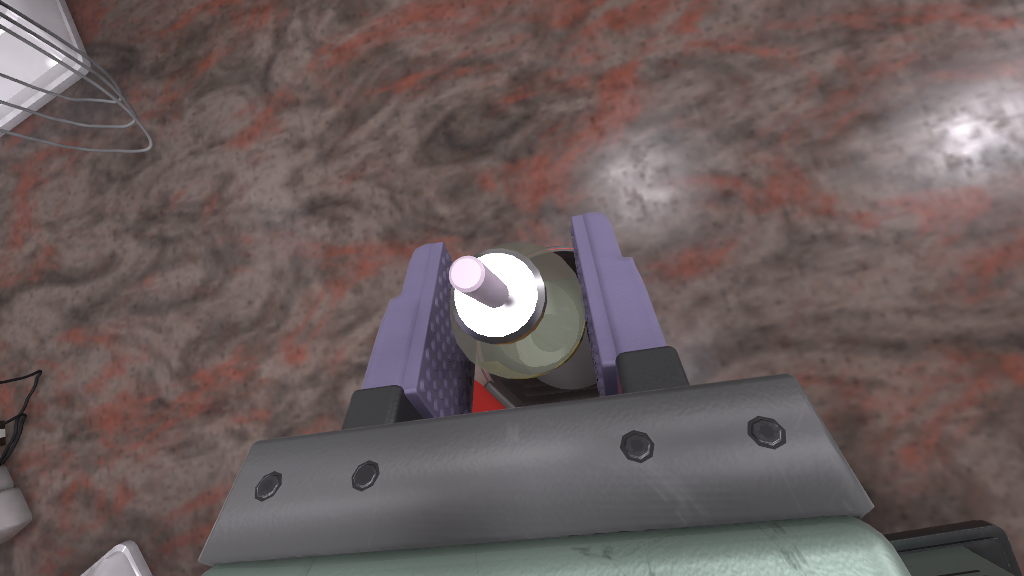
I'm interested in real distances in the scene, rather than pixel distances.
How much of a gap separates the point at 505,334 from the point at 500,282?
0.042 feet

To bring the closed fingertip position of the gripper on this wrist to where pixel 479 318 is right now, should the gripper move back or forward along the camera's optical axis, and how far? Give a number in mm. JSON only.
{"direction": "back", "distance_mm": 46}

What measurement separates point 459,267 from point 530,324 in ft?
0.083

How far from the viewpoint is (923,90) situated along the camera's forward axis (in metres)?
0.823

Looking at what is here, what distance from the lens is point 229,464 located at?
0.988 meters

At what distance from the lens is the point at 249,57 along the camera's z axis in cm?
111.1

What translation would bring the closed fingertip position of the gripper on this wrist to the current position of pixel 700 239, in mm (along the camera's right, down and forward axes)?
(403, -100, 732)

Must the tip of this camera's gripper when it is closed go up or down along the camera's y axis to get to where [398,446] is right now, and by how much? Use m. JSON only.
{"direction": "down", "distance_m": 0.031}

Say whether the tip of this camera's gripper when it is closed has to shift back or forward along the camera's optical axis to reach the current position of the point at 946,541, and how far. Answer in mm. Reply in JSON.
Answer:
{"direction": "forward", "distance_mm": 396}

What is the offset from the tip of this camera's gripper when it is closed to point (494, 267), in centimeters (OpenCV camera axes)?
(-0.6, 0.0, -4.5)

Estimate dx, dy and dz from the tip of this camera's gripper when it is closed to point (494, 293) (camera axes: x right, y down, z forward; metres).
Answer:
(-0.005, 0.005, -0.058)

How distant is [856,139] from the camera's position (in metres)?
0.834

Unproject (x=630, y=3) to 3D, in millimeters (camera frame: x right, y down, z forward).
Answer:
(280, -671, 947)

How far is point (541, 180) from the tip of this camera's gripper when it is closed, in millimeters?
844

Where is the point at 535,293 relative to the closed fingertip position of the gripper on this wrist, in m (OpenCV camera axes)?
(0.003, 0.006, -0.047)

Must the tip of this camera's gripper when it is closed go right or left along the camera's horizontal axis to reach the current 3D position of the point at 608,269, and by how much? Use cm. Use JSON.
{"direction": "right", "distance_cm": 2.1}

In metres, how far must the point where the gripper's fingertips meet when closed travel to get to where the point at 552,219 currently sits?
0.810

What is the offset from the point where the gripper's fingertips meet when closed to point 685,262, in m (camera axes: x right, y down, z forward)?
(0.371, -0.050, 0.732)

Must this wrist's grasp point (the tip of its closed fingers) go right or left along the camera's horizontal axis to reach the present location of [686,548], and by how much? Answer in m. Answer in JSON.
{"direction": "right", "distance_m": 0.019}

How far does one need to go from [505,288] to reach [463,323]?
0.50 inches
